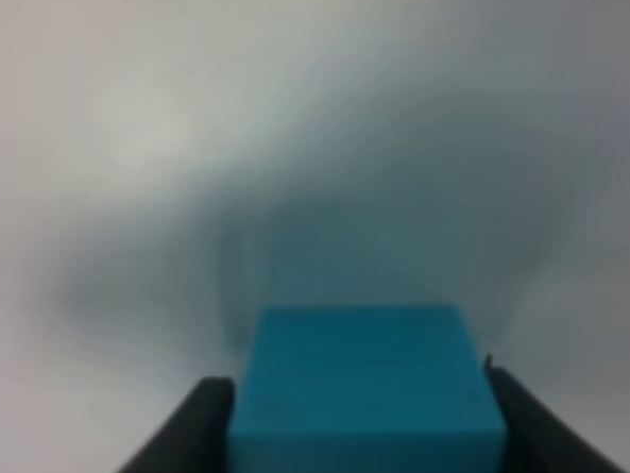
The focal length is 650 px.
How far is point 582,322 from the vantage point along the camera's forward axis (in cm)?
12.8

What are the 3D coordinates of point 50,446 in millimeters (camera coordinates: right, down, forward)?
(-37, 30, 93)

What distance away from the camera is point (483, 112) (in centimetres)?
11.6

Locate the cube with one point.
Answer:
(364, 402)

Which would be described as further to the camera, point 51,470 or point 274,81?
point 274,81

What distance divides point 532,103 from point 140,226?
0.075 metres

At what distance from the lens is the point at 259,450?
0.102m

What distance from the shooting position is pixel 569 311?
12.7 centimetres

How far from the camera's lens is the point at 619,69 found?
0.372ft

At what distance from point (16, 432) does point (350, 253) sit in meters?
0.080

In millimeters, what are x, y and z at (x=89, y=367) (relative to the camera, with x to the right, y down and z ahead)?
(-45, 26, 131)

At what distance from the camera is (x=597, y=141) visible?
0.384 feet

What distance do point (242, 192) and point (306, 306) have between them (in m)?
0.027

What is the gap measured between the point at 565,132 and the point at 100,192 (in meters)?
0.085

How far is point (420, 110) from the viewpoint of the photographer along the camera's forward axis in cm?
11.5

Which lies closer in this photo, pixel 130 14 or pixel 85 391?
pixel 130 14

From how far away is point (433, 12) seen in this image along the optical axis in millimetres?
110

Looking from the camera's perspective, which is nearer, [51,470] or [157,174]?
[51,470]
